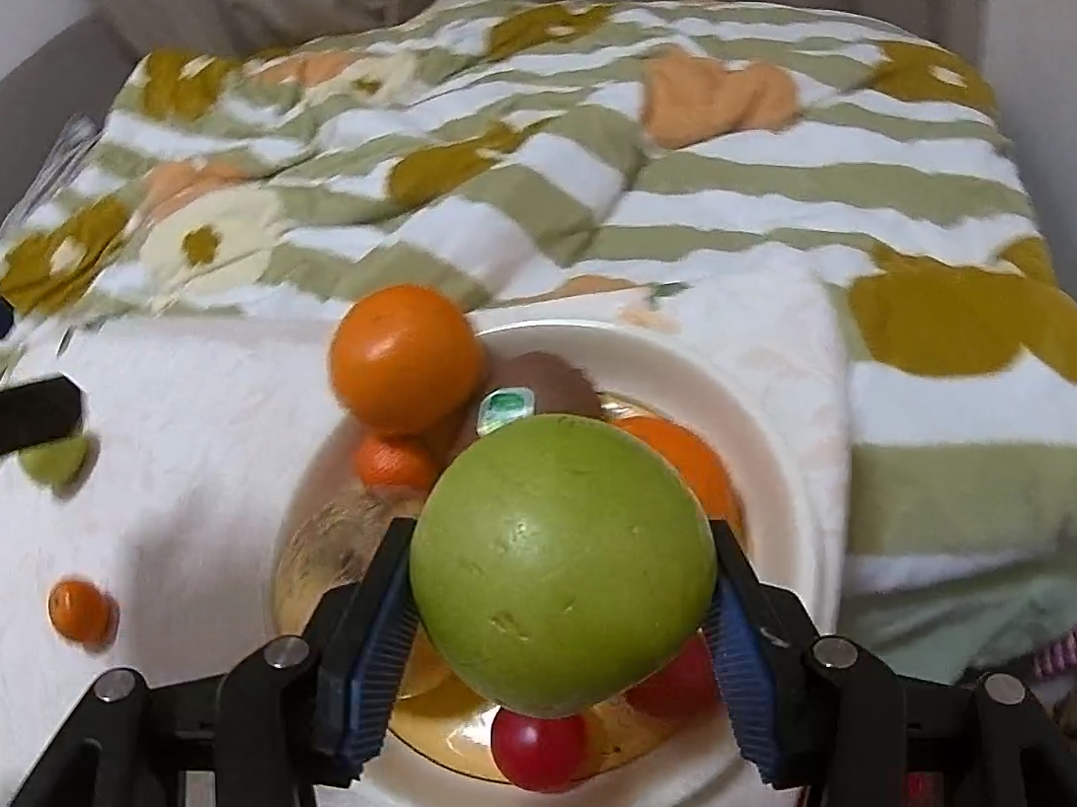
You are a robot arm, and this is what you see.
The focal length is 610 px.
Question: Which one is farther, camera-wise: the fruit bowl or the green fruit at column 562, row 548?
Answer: fruit bowl

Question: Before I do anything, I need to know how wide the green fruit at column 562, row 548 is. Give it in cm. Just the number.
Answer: 4.9

